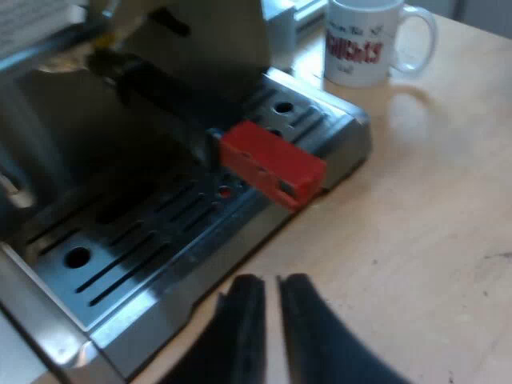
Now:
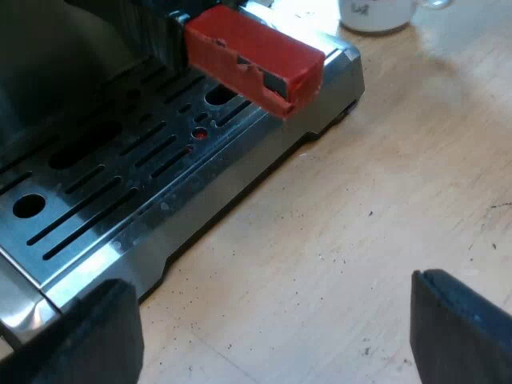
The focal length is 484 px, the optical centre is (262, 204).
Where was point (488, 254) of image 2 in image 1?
[479, 301]
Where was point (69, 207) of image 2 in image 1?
[112, 258]
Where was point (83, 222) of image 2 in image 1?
[124, 271]
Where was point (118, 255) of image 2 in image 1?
[153, 302]
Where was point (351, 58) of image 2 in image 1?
[361, 122]
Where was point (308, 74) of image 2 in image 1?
[311, 181]
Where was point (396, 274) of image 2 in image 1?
[397, 320]
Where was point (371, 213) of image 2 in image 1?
[375, 261]
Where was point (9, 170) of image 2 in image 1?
[60, 224]
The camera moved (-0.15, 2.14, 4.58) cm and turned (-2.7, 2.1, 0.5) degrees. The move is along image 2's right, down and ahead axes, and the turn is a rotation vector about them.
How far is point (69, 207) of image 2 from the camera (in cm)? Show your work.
Same point in image 1: (112, 258)
Lens distortion: small
Without the rotation = (112, 258) rotated by (2.7, -2.1, -0.5) degrees = (93, 237)
Disparity in y = 237 - 207 = 30 px
Pixels from centre = 237 - 204 = 33 px
Depth = (focal length * move down - pixels from centre * move ahead) / disparity = (484 * 2.14 - 33 * 4.58) / 30 = (1035.76 - 151.14) / 30 = 884.62 / 30 = 29.5 cm
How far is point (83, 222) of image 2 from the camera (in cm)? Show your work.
Same point in image 1: (124, 271)
Lens distortion: small
Without the rotation = (124, 271) rotated by (2.7, -2.1, -0.5) degrees = (106, 250)
Disparity in y = 250 - 222 = 28 px
Pixels from centre = 250 - 204 = 46 px
Depth = (focal length * move down - pixels from centre * move ahead) / disparity = (484 * 2.14 - 46 * 4.58) / 28 = (1035.76 - 210.68) / 28 = 825.08 / 28 = 29.5 cm
